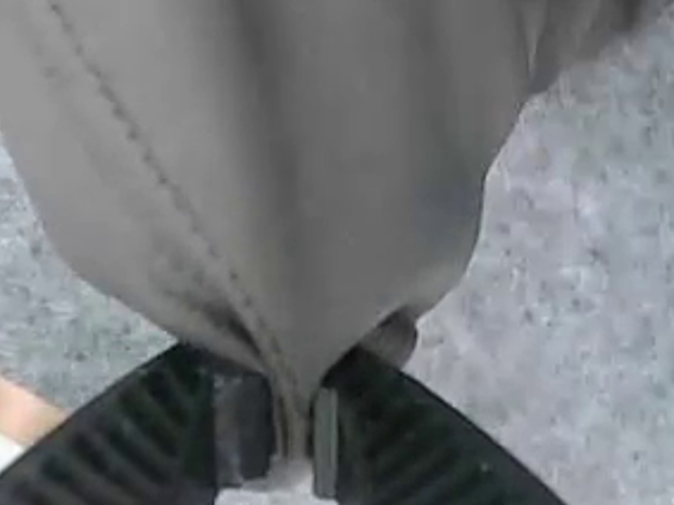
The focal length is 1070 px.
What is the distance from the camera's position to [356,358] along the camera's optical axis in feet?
0.442

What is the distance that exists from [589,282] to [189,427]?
0.435 feet

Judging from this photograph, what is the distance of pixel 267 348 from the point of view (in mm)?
130

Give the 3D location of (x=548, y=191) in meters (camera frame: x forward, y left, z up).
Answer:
(0.217, -0.043, 0.012)

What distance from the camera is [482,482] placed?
0.107 meters

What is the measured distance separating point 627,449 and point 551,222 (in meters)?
0.063

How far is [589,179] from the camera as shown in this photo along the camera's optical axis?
216mm

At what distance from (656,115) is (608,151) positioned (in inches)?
0.45

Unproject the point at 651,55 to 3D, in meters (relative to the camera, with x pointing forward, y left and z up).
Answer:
(0.202, -0.060, 0.038)

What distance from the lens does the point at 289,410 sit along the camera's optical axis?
132mm

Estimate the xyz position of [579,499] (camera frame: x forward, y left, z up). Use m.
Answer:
(0.258, -0.058, -0.058)

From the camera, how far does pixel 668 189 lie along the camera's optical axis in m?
0.216

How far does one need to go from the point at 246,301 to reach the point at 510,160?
100 mm

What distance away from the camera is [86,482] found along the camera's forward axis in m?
0.104

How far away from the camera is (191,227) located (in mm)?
128

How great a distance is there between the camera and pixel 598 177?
21.5cm
